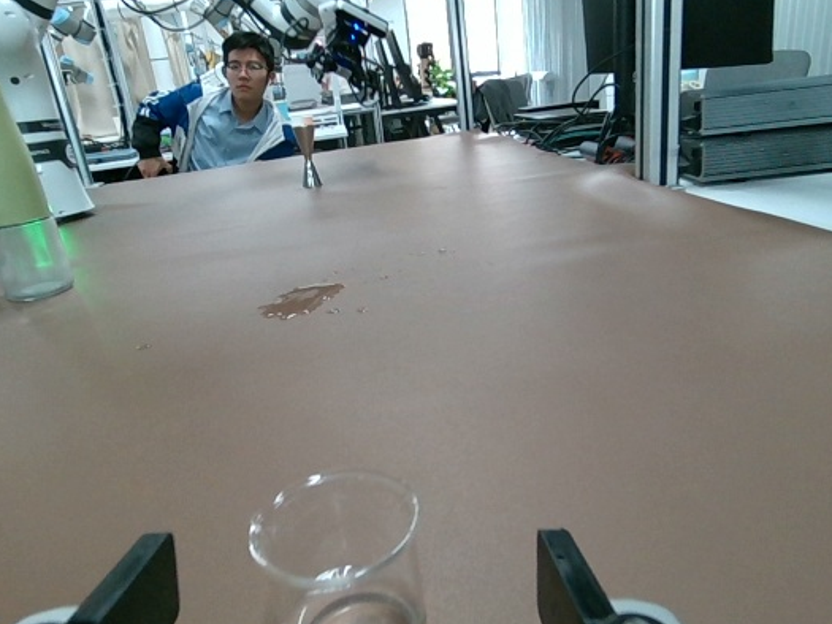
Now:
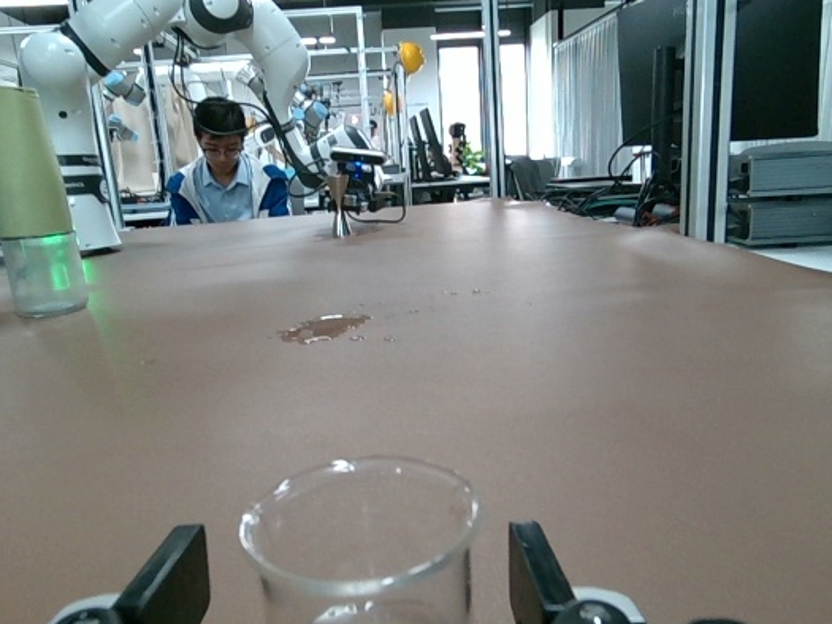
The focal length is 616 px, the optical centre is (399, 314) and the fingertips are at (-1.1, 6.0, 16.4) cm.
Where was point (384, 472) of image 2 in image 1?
[350, 482]
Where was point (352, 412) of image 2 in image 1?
[332, 391]
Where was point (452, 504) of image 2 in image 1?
[402, 506]
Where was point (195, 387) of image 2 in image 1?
[190, 372]
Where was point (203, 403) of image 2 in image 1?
[199, 388]
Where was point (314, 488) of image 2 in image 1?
[299, 498]
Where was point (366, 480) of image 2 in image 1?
[338, 489]
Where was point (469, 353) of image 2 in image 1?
[435, 323]
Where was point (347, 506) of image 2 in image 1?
[330, 507]
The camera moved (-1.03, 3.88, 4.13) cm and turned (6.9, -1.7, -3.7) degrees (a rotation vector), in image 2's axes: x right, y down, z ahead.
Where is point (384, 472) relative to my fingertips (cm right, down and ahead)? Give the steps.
Same point in image 1: (350, 482)
Lens distortion: small
Without the rotation = (350, 482) rotated by (-6.9, 1.7, 3.7) degrees = (353, 561)
Disparity in y = 561 - 472 = 89 px
Pixels from centre = 561 - 314 = 247 px
Depth = (focal length * move down - pixels from centre * move ahead) / disparity = (616 * 3.88 - 247 * 4.13) / 89 = (2390.08 - 1020.11) / 89 = 1369.97 / 89 = 15.4 cm
Right of the camera = (x - centre x) * depth / focal length = (384 - 399) * 15.4 / 616 = -0.4 cm
Down from the camera = (y - centre y) * depth / focal length = (472 - 314) * 15.4 / 616 = 4.0 cm
From the fingertips = (right, down, depth) - fingertips = (-0.4, 4.0, 15.4) - (-1.1, 6.0, 16.4) = (0.7, -2.0, -1.0) cm
Between the fingers? no
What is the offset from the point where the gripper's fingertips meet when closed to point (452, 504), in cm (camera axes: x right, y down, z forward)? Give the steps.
Same point in image 1: (402, 506)
Lens distortion: small
Without the rotation = (402, 506) rotated by (-6.9, 1.7, 3.7) degrees = (405, 591)
Disparity in y = 591 - 504 = 87 px
Pixels from centre = 591 - 314 = 277 px
Depth = (focal length * move down - pixels from centre * move ahead) / disparity = (616 * 3.88 - 277 * 4.13) / 87 = (2390.08 - 1144.01) / 87 = 1246.07 / 87 = 14.3 cm
Right of the camera = (x - centre x) * depth / focal length = (452 - 399) * 14.3 / 616 = 1.2 cm
Down from the camera = (y - centre y) * depth / focal length = (504 - 314) * 14.3 / 616 = 4.4 cm
From the fingertips = (right, down, depth) - fingertips = (1.2, 4.4, 14.3) - (-1.1, 6.0, 16.4) = (2.3, -1.6, -2.1) cm
Between the fingers? maybe
